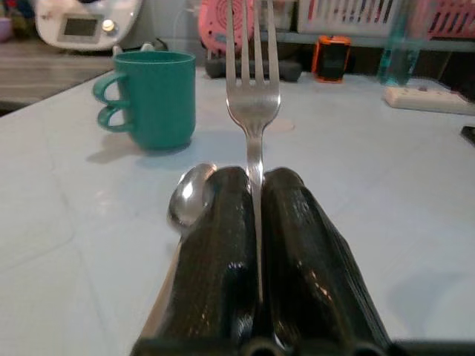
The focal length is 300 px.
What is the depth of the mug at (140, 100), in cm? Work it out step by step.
True size: about 9.2 cm
Edges: (99, 100), (194, 100)
Size in pixels = 194 - 99 = 95 px
Distance from the camera = focal length * true size / size in pixels = 300 * 9.2 / 95 = 29.1 cm
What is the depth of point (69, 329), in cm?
14.9
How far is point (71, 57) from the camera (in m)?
0.784
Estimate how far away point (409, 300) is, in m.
0.174
